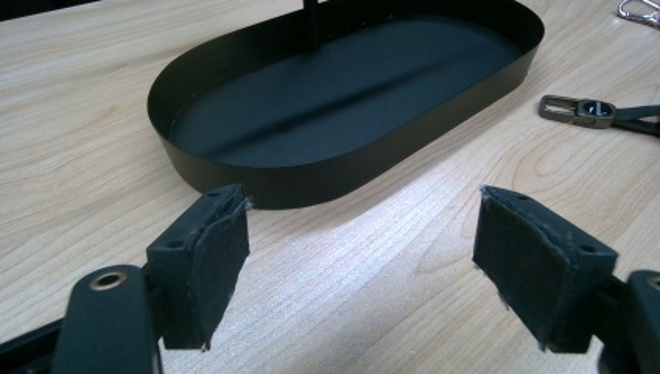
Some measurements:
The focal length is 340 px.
Measure how far the spot at <428, 195> and the tray wall at <343, 175> are from each other.
=> 4.9 centimeters
Measured from the camera, is the spot at <640, 97> farther than the tray wall at <343, 175>? Yes or no?
=> yes
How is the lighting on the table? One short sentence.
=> The table is brightly lit, with a pale glare between the gripper's jaws.
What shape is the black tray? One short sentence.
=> It is a long oval with rounded ends and a raised rim.
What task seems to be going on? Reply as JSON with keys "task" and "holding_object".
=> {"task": "unclear; the open gripper is over a table, possibly about to pick something up", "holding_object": false}
in the picture how much farther away the spot at <428, 195> is than the spot at <427, 282>
=> 3.3 centimeters
ok so the spot at <374, 44> and the spot at <252, 314>, which one is further away from the camera in this shot
=> the spot at <374, 44>
